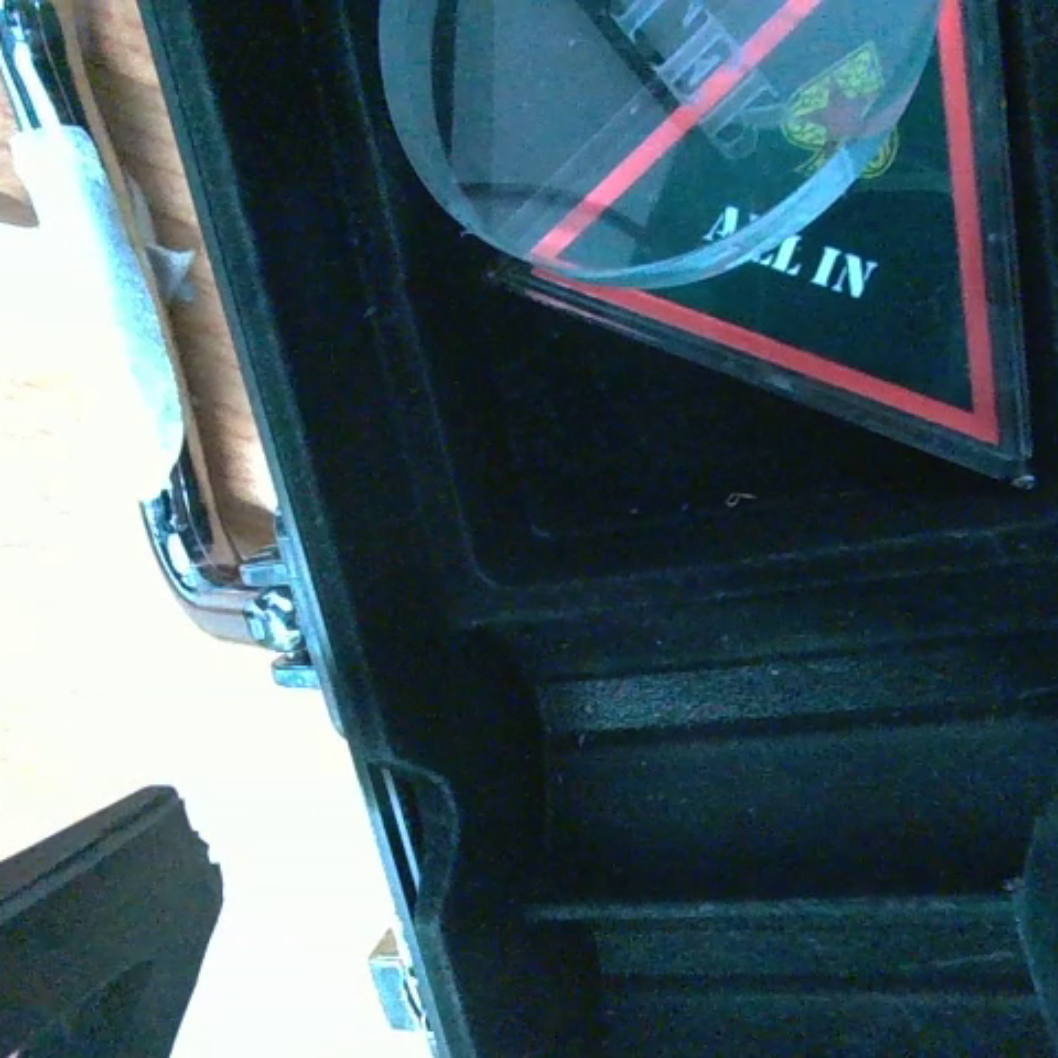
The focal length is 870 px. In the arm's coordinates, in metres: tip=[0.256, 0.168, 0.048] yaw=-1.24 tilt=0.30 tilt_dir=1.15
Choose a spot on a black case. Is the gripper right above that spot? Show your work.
Black case: pixel (713, 765)
Where the gripper would land: (663, 709)
Offset right in the picture ≈ 0.008 m
Offset up in the picture ≈ -0.007 m
Picture right, in the arm's axes = (cos(yaw), sin(yaw)) = (cos(-1.24), sin(-1.24)) = (0.325, -0.946)
Picture up, in the arm's axes = (-sin(yaw), cos(yaw)) = (0.946, 0.325)
Move = offset right × picture right + offset up × picture up = 0.008 × (0.325, -0.946) + (-0.007) × (0.946, 0.325) = (-0.004, -0.010) m
Target = tip + move = (0.256, 0.168) + (-0.004, -0.010) = (0.252, 0.158) m
Length of the move = √((-0.004)² + (-0.010)²) = 0.011 m
Lined up (within 0.02 m)? 0.011 < 0.02, so yes
